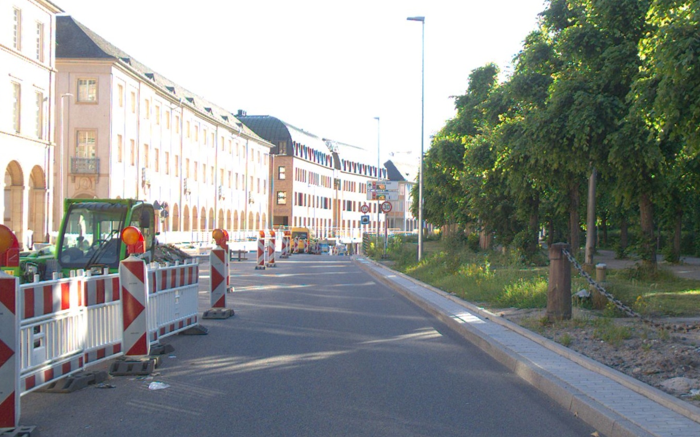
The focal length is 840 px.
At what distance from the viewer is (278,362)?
9.91 meters

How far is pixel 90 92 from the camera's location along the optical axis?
6260 cm

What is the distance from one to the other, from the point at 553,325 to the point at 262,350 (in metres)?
4.00

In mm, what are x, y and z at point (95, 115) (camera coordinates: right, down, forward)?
(-18545, -7178, 62096)

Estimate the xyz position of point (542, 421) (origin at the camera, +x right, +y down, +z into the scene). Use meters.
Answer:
(1.57, 1.58, 6.78)

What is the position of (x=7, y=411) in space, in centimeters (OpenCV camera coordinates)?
(-239, 129, 593)

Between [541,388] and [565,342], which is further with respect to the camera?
[565,342]

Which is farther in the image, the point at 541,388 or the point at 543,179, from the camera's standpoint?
the point at 543,179

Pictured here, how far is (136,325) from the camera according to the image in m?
9.38

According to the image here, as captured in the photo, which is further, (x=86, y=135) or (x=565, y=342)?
(x=86, y=135)

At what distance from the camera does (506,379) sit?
8.74 m

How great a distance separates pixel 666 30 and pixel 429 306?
674cm

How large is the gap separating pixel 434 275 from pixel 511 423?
16.5m

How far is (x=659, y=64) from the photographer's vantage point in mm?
15785

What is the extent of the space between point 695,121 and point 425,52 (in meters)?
14.9

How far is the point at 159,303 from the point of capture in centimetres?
1076

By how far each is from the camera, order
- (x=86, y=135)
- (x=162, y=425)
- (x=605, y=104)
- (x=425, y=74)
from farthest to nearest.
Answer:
(x=86, y=135) → (x=425, y=74) → (x=605, y=104) → (x=162, y=425)

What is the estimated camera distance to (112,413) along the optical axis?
7.05 meters

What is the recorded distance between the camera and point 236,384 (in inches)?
337

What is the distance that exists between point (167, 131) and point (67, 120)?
54.5ft

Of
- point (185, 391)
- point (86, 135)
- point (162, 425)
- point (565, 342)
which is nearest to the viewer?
point (162, 425)

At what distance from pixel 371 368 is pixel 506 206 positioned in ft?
118

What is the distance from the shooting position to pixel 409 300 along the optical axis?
18.5 meters
